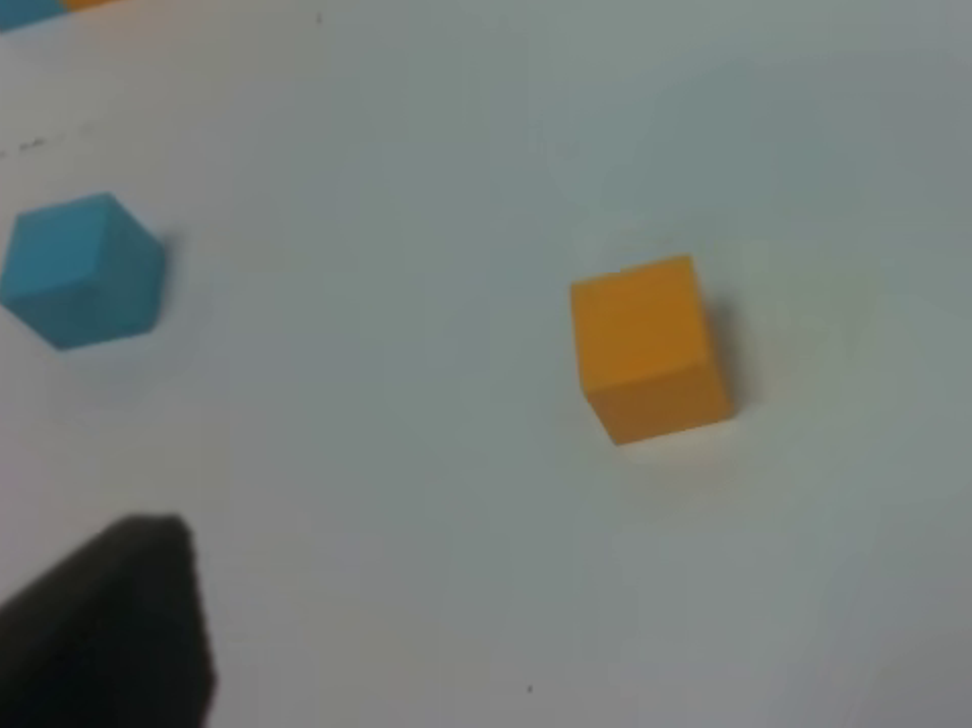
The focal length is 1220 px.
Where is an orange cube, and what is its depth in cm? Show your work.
Position in the image: (651, 346)
Endpoints: (624, 269), (669, 434)
Size in the image = √((669 - 624)² + (434 - 269)²) = 171 px
True size ≈ 4.8 cm
Distance = focal length × true size / size in the image = 1220 × 4.8 / 171 = 34.2 cm
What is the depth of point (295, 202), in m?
0.428
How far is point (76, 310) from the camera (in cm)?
39.0
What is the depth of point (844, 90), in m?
0.408
